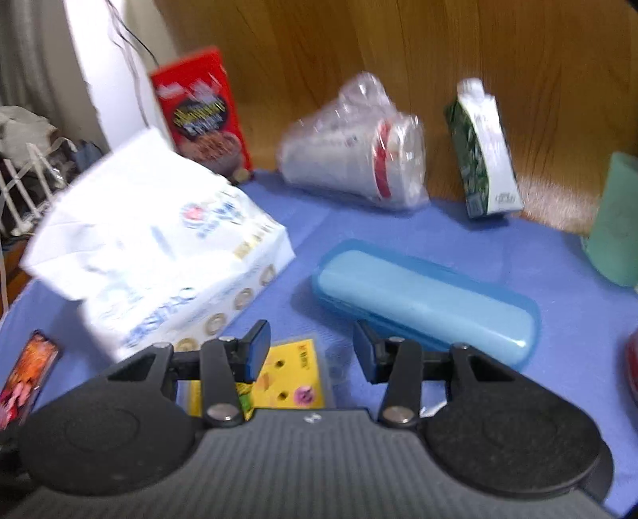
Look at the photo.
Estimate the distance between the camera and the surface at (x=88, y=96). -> 45.2 cm
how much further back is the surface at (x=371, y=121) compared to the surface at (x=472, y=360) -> 18.7 cm
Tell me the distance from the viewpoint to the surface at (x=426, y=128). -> 29.9 cm
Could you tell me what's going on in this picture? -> A black two-fingered gripper faces a table with a blue cloth, holding a white bag, a red box, bagged cups, a carton, a blue case and a few other things.
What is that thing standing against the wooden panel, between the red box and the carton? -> It's a stack of white disposable cups in a clear plastic bag.
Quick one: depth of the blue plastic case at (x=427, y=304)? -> 13.9 cm
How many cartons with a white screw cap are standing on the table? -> Just one
